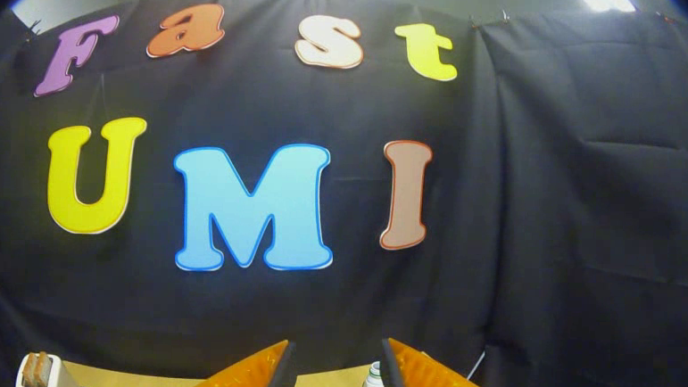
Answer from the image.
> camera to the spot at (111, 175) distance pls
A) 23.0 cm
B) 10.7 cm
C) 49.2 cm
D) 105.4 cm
C)
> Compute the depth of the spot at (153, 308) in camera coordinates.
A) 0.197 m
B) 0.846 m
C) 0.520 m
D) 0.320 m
C)
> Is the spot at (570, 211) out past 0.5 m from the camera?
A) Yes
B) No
A)
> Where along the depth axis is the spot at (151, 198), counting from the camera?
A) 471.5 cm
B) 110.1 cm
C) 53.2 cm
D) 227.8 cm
C)
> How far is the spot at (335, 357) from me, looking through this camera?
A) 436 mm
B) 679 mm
B)
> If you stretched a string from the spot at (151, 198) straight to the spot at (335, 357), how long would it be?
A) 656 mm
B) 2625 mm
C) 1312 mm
A)
